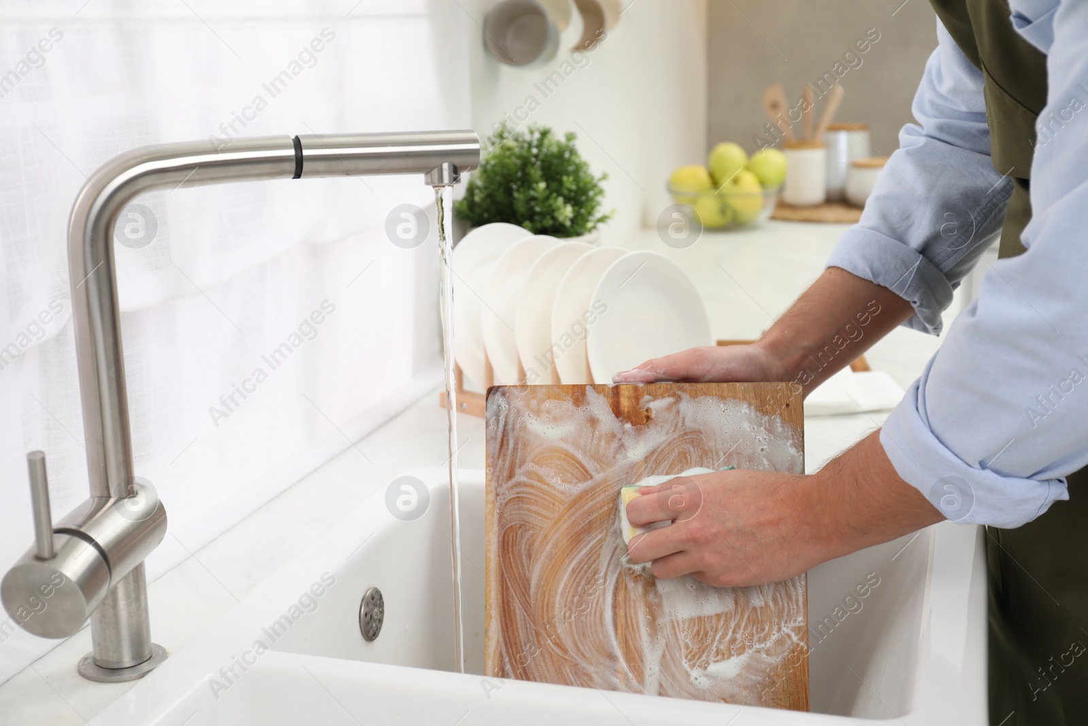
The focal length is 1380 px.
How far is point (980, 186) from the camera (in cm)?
114.7
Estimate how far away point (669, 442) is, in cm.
106.3
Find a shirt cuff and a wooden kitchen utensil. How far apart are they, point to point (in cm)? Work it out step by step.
Shirt cuff: pixel (959, 475), depth ≈ 85.7 cm
Wooden kitchen utensil: pixel (589, 560), depth ≈ 103.2 cm
Difference across the image ≈ 23.7 cm
Depth difference = 103.2 - 85.7 = 17.5 cm
Total distance = sqrt(difference across the image^2 + depth difference^2) = sqrt(23.7^2 + 17.5^2) = 29.5 cm
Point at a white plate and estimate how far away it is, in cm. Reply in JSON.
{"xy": [473, 290], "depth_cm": 159.5}
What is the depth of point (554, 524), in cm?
104.6
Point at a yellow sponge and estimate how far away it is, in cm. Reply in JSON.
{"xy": [634, 493], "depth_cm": 103.1}
